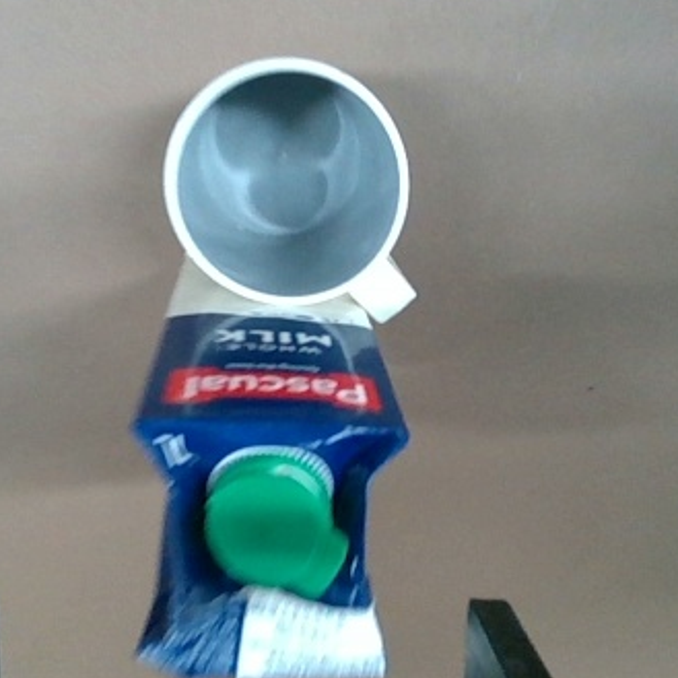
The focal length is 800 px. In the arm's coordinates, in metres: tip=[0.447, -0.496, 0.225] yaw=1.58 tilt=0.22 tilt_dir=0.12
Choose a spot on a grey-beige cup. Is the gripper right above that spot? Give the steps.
Grey-beige cup: pixel (287, 178)
Going straight down, the gripper lands at: (236, 548)
Gap right in the image ≈ 0.021 m
Gap up in the image ≈ 0.069 m
Image right, in the arm's axes = (cos(yaw), sin(yaw)) = (cos(1.58), sin(1.58)) = (-0.009, 1.000)
Image up, in the arm's axes = (-sin(yaw), cos(yaw)) = (-1.000, -0.009)
Move = gap right * image right + gap up * image up = 0.021 * (-0.009, 1.000) + 0.069 * (-1.000, -0.009) = (-0.069, 0.020) m
New position = tip + move = (0.447, -0.496) + (-0.069, 0.020) = (0.378, -0.476) m
Length of the move = sqrt((-0.069)^2 + 0.020^2) = 0.072 m
Lined up (within 0.02 m)? 0.072 >= 0.02, so no
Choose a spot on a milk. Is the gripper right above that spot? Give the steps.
Milk: pixel (266, 497)
Going straight down, the gripper lands at: (236, 548)
Gap right in the image ≈ 0.008 m
Gap up in the image ≈ 0.012 m
Image right, in the arm's axes = (cos(yaw), sin(yaw)) = (cos(1.58), sin(1.58)) = (-0.009, 1.000)
Image up, in the arm's axes = (-sin(yaw), cos(yaw)) = (-1.000, -0.009)
Move = gap right * image right + gap up * image up = 0.008 * (-0.009, 1.000) + 0.012 * (-1.000, -0.009) = (-0.012, 0.008) m
New position = tip + move = (0.447, -0.496) + (-0.012, 0.008) = (0.435, -0.488) m
Length of the move = sqrt((-0.012)^2 + 0.008^2) = 0.014 m
Lined up (within 0.02 m)? 0.014 < 0.02, so yes
